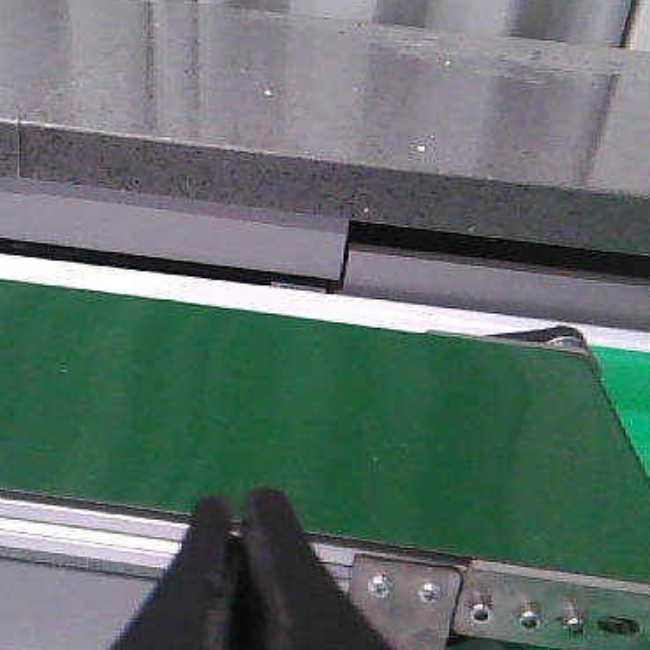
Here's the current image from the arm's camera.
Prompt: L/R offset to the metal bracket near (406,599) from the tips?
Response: My estimate is 51 mm right.

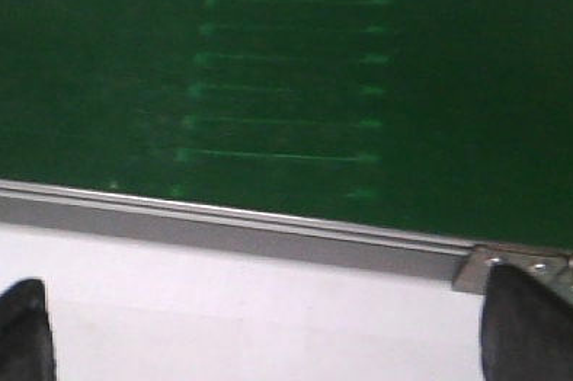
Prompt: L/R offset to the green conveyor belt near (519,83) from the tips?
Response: My estimate is 101 mm right.

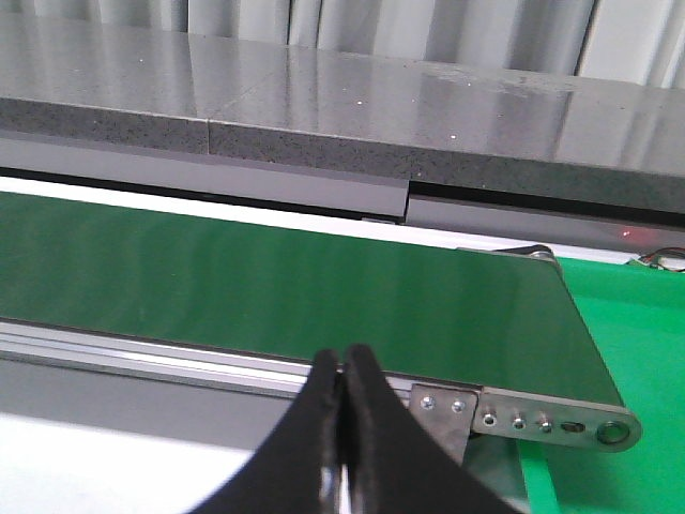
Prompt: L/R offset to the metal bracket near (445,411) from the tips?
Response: My estimate is 52 mm right.

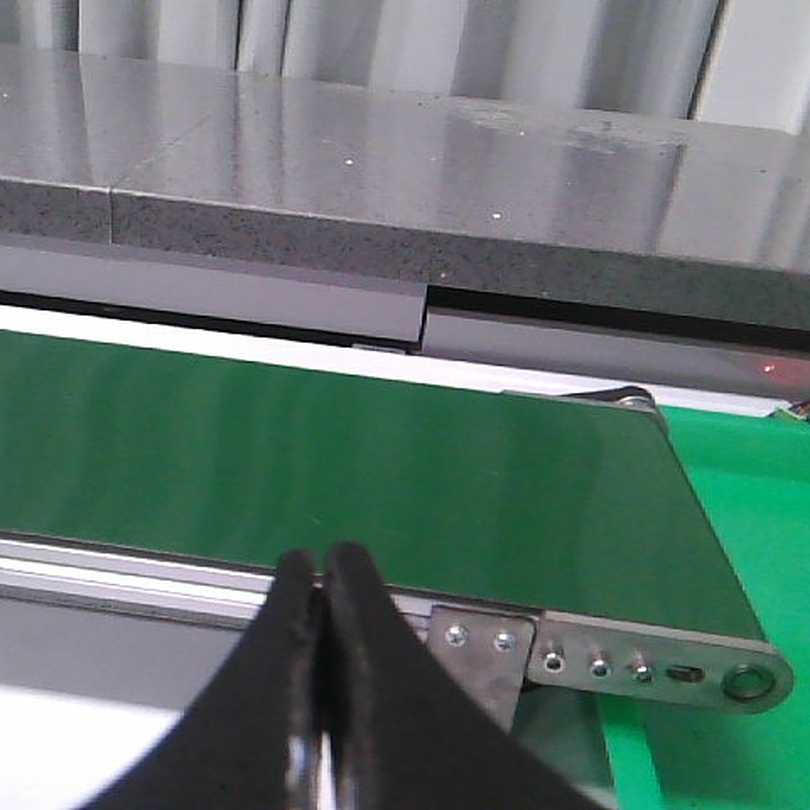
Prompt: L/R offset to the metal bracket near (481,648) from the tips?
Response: My estimate is 51 mm right.

